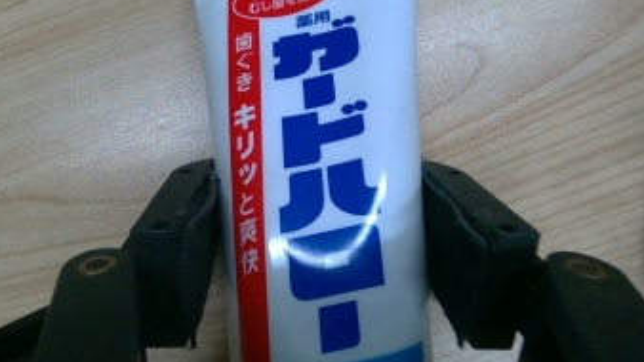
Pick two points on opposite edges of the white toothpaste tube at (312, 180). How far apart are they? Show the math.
Actual span: about 3.8 cm
Edges: (221, 186), (421, 174)
Span in the image = sqrt((421 - 221)^2 + (186 - 174)^2) = 200 px
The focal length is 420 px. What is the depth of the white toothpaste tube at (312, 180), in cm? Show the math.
Depth = focal length * actual span / span in the image = 420 * 3.8 / 200 = 8.0 cm
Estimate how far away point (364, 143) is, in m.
0.09
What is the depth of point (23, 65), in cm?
12.0
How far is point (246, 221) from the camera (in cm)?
8.2
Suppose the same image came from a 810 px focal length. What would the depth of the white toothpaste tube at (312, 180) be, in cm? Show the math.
Depth = focal length * actual span / span in the image = 810 * 3.8 / 200 = 15.4 cm
